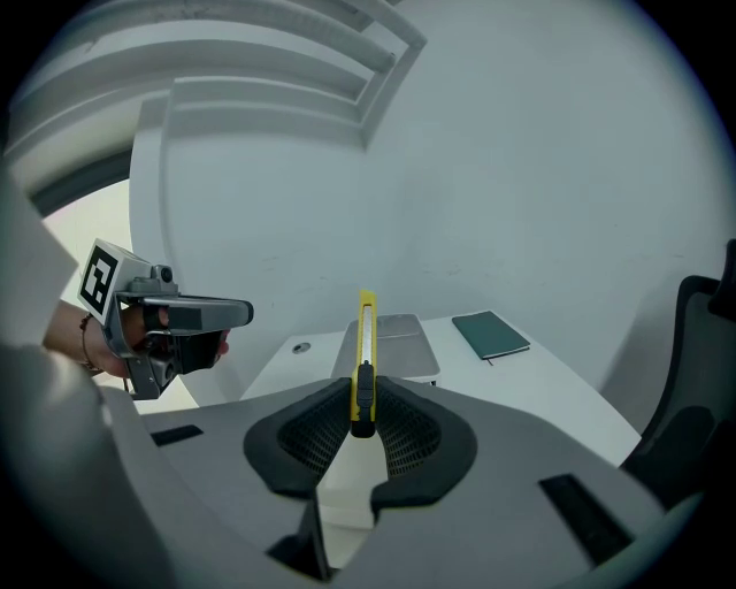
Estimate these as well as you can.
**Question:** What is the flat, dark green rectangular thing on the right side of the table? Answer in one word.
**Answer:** Notebook

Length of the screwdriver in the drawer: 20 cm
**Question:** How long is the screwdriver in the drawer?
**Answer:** 20 cm

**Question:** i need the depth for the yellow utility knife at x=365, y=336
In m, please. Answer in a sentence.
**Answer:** Seen from the camera, the yellow utility knife at x=365, y=336 lies at a depth of 0.12 meters.

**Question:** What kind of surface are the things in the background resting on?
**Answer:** They are resting on a white table against a plain pale wall.

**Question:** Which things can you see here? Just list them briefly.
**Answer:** Utility knife, grippers, grey tray, green notebook, table, chair, a person's hand

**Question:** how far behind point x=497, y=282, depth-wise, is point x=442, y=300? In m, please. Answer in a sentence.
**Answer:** With point x=497, y=282 set to zero depth, point x=442, y=300 sits at 0.20 meters.

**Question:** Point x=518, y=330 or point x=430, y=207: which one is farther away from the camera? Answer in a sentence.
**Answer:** Between point x=518, y=330 and point x=430, y=207, the more distant from the lens is point x=430, y=207.

